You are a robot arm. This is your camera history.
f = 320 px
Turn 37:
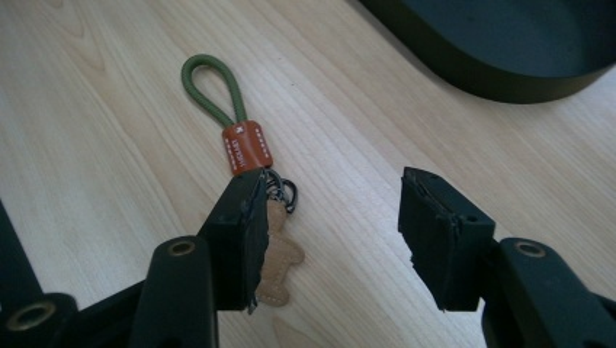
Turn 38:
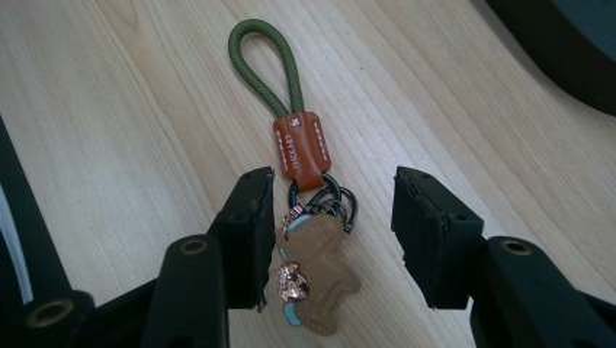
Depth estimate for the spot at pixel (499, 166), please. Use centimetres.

16.1 cm

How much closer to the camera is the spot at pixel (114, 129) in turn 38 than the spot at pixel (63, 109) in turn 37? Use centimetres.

3.9 cm

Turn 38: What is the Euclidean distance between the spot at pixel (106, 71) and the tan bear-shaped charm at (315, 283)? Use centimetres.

17.6 cm

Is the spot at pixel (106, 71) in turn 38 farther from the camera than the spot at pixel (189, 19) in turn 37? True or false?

false

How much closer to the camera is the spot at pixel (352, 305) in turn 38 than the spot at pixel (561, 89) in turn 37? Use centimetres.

3.1 cm

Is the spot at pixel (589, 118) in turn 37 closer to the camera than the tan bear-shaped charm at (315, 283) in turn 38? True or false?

false

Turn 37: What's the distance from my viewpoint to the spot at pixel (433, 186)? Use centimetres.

8.5 cm

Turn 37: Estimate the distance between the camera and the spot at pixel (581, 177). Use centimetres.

18.6 cm

